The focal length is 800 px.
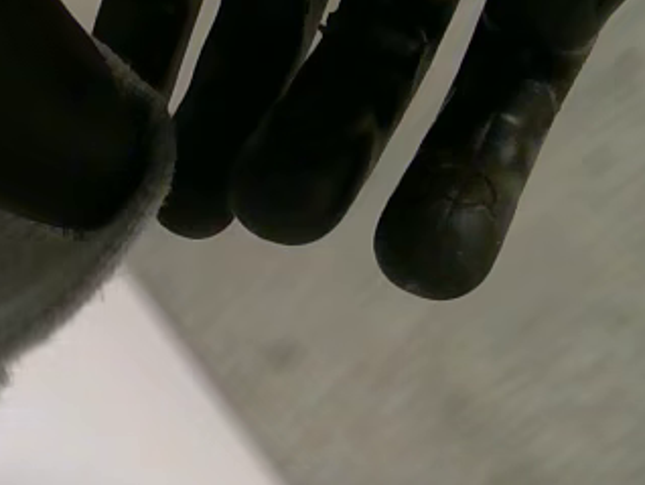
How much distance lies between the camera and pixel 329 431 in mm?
660

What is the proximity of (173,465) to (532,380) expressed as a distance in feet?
0.892

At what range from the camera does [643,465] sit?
598mm

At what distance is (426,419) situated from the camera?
638 mm

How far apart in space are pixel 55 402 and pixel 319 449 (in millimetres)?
255

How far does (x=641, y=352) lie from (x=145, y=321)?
0.373m

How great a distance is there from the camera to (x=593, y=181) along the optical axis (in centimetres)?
60.8

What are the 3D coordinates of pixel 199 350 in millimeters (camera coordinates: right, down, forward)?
(-107, 94, 690)

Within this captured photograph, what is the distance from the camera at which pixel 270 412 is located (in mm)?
673

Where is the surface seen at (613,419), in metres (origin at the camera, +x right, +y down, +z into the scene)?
(0.205, 0.127, 0.603)

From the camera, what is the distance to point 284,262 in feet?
2.199

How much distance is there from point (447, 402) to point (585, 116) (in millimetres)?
231

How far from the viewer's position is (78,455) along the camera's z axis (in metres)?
0.463

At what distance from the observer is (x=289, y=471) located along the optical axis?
2.192 ft

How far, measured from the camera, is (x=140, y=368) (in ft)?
1.974

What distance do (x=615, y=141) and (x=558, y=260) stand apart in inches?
3.57

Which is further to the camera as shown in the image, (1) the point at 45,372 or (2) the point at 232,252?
(2) the point at 232,252

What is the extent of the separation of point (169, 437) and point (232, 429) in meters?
0.101

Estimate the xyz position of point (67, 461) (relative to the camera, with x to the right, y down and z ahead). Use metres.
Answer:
(-0.150, 0.130, 0.451)
